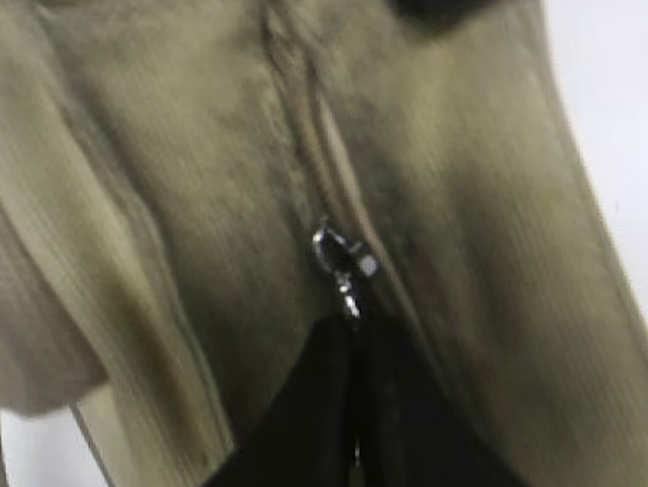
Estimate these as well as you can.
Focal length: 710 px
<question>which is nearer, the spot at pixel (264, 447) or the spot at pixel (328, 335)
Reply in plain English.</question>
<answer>Looking at the spot at pixel (264, 447) and the spot at pixel (328, 335), the camera sits closer to the spot at pixel (264, 447).</answer>
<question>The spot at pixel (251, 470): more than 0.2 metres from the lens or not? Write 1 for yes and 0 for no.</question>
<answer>0</answer>
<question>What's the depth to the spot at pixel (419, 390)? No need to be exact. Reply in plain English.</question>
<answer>The camera is separated from the spot at pixel (419, 390) by 0.09 metres.</answer>
